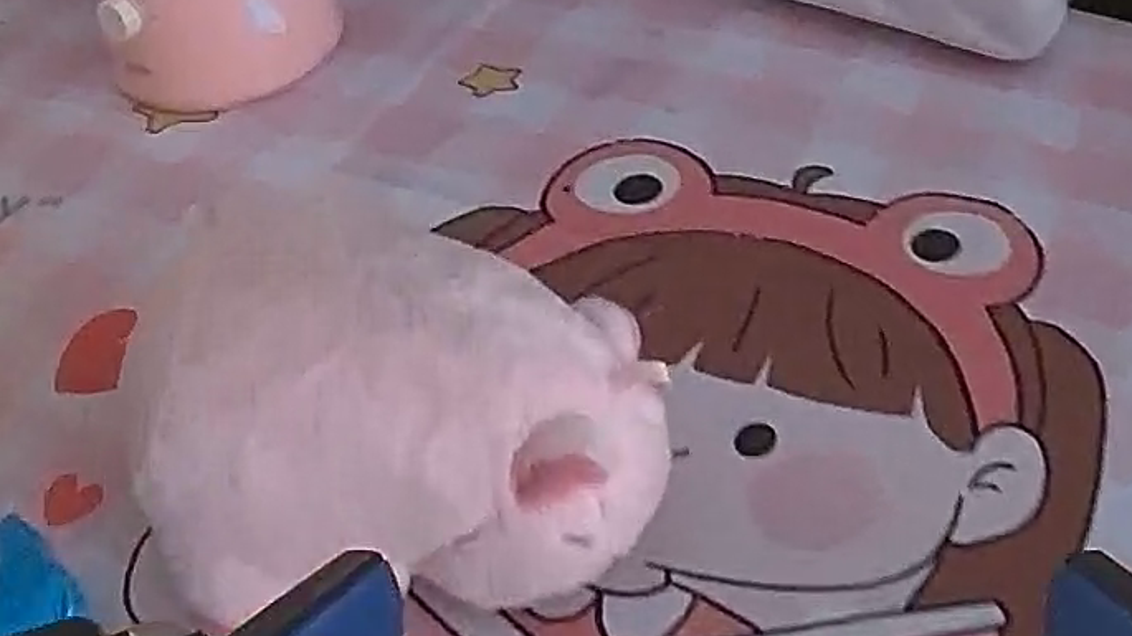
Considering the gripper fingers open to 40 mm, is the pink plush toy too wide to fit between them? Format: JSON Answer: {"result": true}
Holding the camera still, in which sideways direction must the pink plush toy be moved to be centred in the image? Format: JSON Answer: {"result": "right"}
